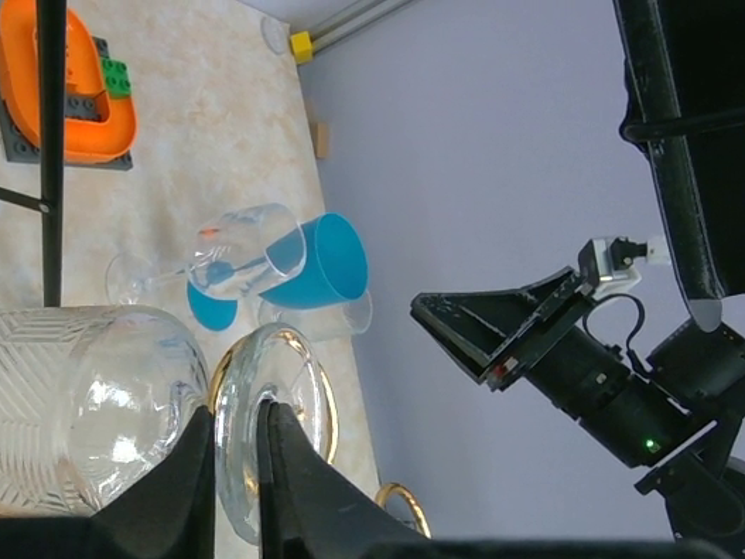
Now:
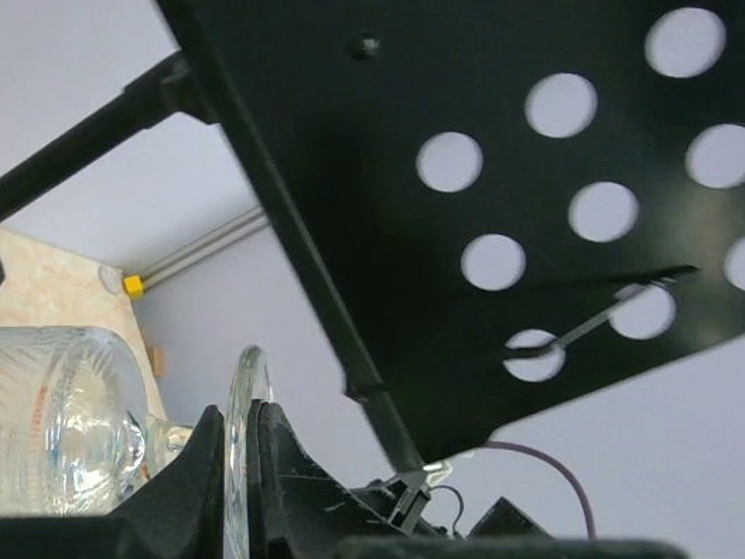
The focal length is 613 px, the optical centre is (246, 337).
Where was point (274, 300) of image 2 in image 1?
[472, 71]
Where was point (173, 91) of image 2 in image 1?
out of view
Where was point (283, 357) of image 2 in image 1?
[471, 146]
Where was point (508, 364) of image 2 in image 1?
out of view
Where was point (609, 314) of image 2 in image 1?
out of view
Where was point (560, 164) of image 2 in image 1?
out of view
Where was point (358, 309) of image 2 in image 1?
out of view
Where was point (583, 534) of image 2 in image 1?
on the gripper
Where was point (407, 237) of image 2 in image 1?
out of view
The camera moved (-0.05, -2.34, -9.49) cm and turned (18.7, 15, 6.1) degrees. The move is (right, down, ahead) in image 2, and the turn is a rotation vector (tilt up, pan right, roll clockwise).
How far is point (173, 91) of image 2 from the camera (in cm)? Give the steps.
Same point in image 1: out of view, so can't triangulate
Depth: about 26.9 cm
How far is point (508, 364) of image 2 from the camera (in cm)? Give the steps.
Same point in image 1: out of view, so can't triangulate
Depth: about 24.9 cm
